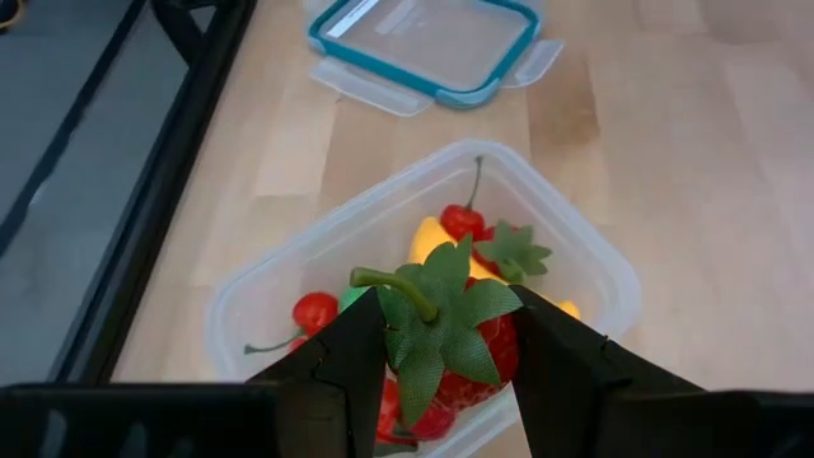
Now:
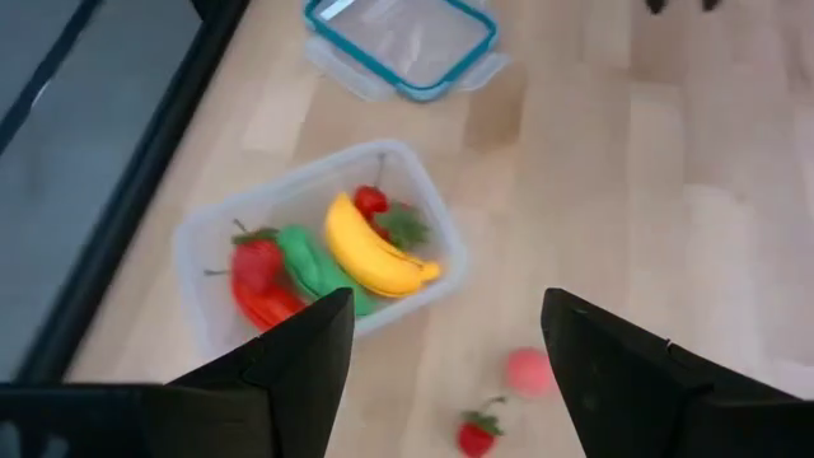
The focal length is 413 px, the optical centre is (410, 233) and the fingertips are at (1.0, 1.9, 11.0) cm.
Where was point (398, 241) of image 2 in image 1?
[516, 275]
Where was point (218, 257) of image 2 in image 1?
[259, 331]
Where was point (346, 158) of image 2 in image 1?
[421, 172]
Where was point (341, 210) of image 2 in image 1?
[430, 241]
